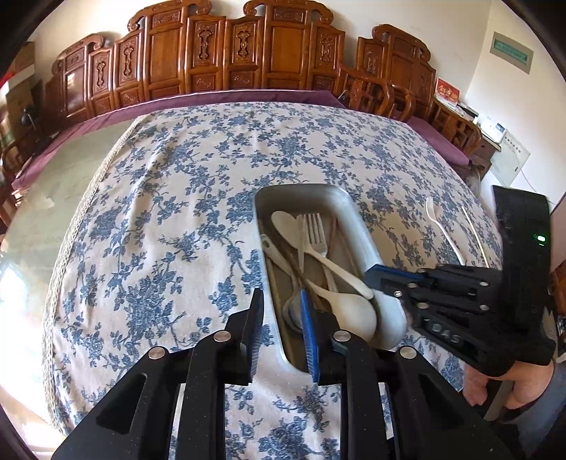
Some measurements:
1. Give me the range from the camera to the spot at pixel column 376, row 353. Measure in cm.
6.8
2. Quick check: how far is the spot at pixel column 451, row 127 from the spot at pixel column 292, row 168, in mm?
1470
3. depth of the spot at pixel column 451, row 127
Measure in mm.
1009
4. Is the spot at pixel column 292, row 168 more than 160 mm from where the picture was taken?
yes
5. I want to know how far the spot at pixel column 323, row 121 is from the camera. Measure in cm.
53.3
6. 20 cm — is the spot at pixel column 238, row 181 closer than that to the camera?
no
